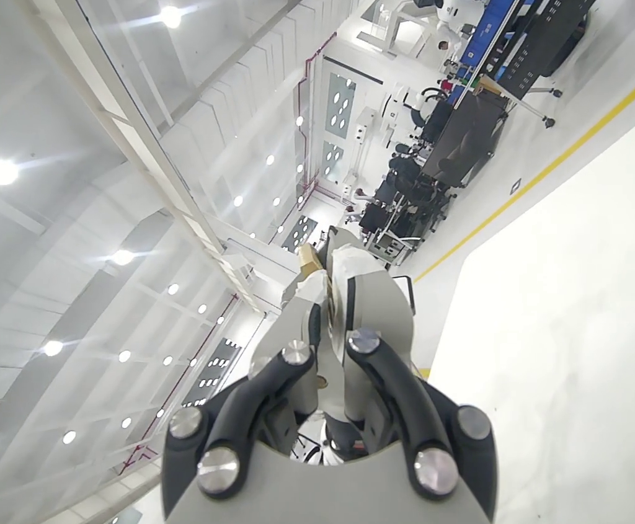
sensor-to-spot at pixel (577, 426) distance: 24 centimetres.
the spot at pixel (612, 443) camera distance: 21 centimetres.
the spot at pixel (203, 390) depth: 714 centimetres.
camera depth of the spot at pixel (416, 276): 433 centimetres.
